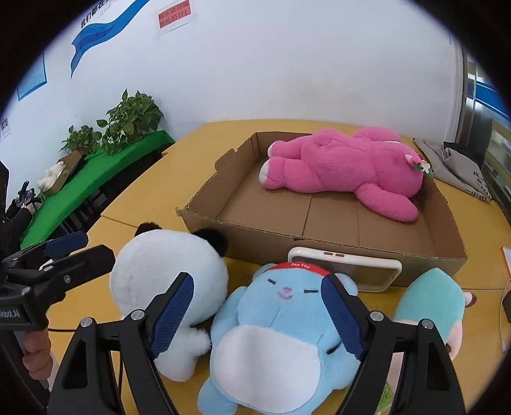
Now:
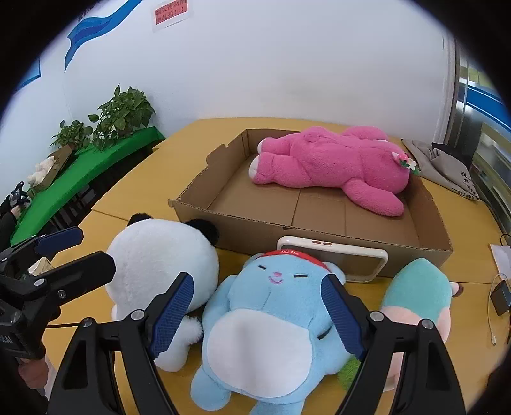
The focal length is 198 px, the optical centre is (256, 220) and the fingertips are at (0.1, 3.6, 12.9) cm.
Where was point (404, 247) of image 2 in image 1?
[418, 257]
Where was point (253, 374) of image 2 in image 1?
[259, 388]
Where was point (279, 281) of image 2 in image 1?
[288, 297]
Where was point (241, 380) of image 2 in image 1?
[247, 393]
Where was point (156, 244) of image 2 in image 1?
[164, 256]
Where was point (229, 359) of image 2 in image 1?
[235, 372]
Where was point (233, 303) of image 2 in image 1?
[241, 318]
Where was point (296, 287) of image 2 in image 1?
[306, 304]
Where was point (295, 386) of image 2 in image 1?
[302, 402]
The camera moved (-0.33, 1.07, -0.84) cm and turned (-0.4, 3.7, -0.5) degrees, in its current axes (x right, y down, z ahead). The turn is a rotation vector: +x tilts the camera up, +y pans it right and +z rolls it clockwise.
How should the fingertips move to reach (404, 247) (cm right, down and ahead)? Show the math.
Same point in image 1: (418, 257)
Lens distortion: too large to triangulate
Depth ≈ 19.2 cm
Right of the camera ≈ 18.2 cm
Down from the camera ≈ 3.3 cm
Offset = (right, down, depth) − fingertips = (18.2, 3.3, 19.2) − (0.1, 3.6, 12.9) = (18.1, -0.3, 6.3) cm
If I closed now, would that point be between the fingertips? no
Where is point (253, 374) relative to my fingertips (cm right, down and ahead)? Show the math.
Same point in image 1: (259, 388)
Lens distortion: too large to triangulate
Depth ≈ 12.1 cm
Right of the camera ≈ -0.3 cm
Down from the camera ≈ 12.1 cm
Offset = (right, down, depth) − fingertips = (-0.3, 12.1, 12.1) − (0.1, 3.6, 12.9) = (-0.4, 8.5, -0.8) cm
If I closed now, would that point be between the fingertips? no
